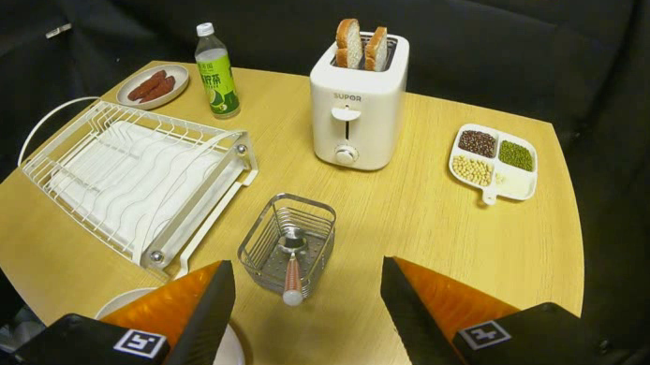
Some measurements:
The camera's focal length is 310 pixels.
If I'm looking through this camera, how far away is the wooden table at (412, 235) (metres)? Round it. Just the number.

0.37

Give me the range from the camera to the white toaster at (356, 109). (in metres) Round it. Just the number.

0.37

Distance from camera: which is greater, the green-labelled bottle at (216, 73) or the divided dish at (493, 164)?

green-labelled bottle

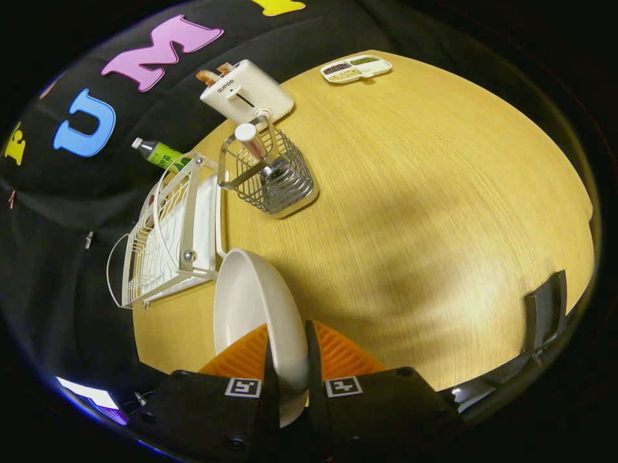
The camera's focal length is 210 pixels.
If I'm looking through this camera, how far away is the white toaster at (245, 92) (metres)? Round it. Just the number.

0.27

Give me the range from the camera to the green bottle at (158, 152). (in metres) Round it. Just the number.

0.38

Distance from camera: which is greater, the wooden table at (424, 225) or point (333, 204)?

point (333, 204)

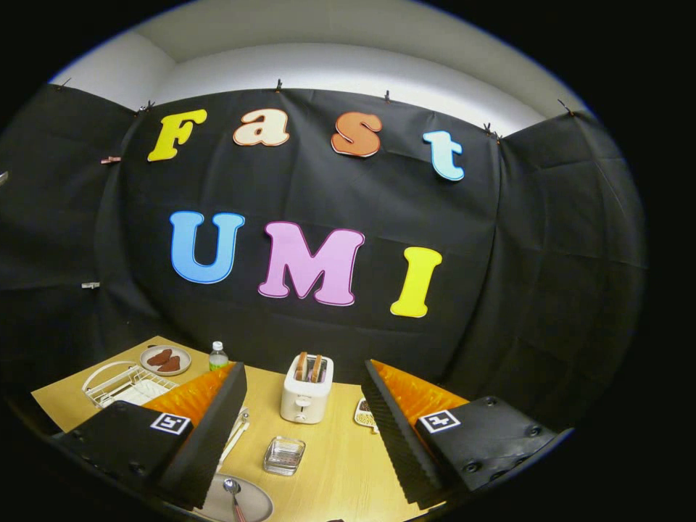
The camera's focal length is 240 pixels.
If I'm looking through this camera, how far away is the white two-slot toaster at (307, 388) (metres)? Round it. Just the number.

0.49

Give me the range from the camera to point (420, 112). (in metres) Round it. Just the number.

0.82

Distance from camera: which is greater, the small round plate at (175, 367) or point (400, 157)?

point (400, 157)

